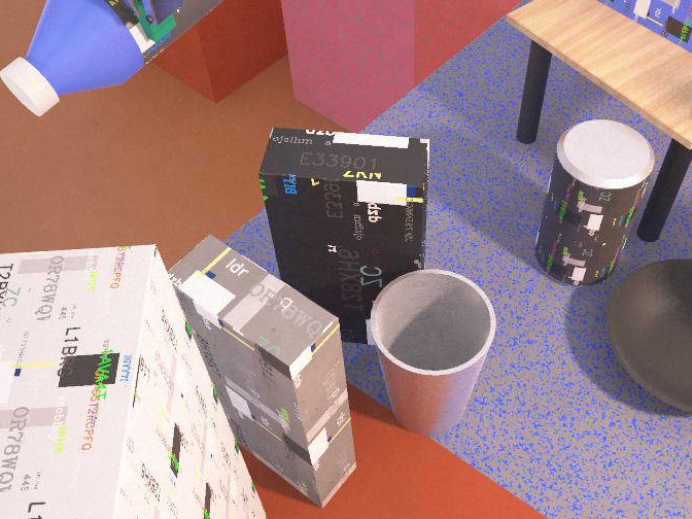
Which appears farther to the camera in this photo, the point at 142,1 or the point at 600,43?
the point at 600,43

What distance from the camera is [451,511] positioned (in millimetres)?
506

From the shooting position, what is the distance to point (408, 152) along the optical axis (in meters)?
0.454

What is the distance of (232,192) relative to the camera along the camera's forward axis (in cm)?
186.2

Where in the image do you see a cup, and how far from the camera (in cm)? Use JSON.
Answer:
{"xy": [431, 339], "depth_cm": 53.9}

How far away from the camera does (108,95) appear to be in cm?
209.6

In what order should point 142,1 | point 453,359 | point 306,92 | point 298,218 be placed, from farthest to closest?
point 306,92
point 453,359
point 298,218
point 142,1

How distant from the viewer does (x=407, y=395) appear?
1.591ft

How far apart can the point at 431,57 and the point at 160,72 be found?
84.5 cm

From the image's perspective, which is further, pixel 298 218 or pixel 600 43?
pixel 600 43

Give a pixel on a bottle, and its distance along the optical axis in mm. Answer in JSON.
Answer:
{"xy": [89, 48], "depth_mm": 423}

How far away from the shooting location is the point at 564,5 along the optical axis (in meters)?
0.606

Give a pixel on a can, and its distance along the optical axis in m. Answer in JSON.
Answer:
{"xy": [591, 201], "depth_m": 0.526}

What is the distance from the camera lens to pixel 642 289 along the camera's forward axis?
0.581 m

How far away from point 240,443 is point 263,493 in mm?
39

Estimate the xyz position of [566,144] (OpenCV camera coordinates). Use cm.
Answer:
(15.2, -7.9, 53.3)

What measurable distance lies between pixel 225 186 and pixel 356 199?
1455 mm

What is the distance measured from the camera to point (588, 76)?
0.562m

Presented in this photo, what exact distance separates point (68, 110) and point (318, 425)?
6.067ft

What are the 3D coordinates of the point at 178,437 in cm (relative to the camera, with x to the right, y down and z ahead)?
(-6.2, 6.6, 29.1)
